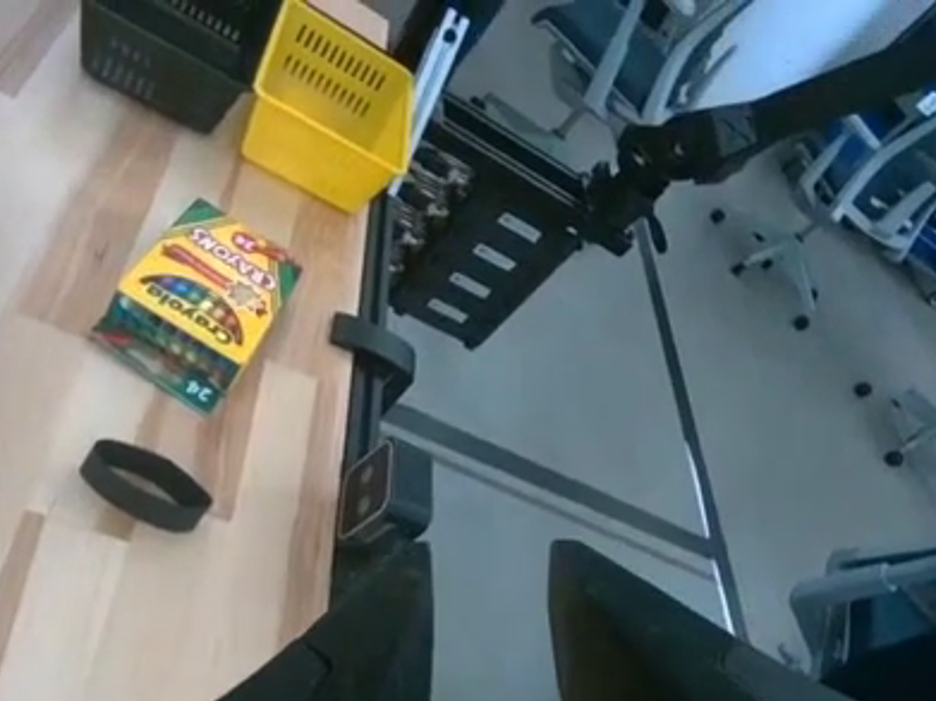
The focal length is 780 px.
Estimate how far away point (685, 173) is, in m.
0.71
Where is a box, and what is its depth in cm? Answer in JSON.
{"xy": [199, 297], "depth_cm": 40.3}
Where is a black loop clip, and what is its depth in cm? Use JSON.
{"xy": [168, 510], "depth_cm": 34.5}
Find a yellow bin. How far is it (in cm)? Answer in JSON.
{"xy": [338, 82], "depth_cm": 61.7}
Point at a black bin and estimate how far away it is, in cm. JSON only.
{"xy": [168, 49], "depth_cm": 46.8}
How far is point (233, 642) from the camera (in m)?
0.34
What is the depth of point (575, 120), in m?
2.85
